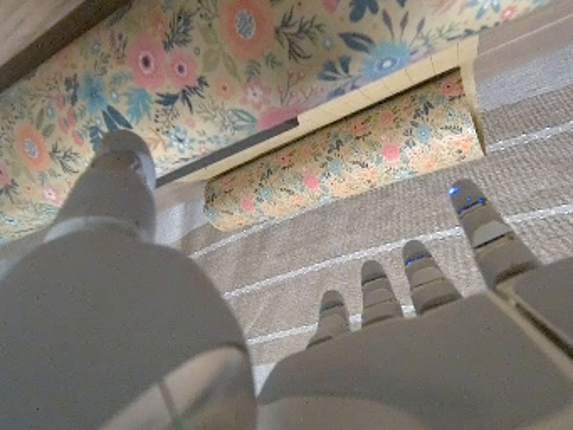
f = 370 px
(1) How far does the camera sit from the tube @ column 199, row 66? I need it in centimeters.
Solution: 14.4
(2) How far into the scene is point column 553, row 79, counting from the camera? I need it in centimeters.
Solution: 52.7
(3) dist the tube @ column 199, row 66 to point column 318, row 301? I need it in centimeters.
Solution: 65.8
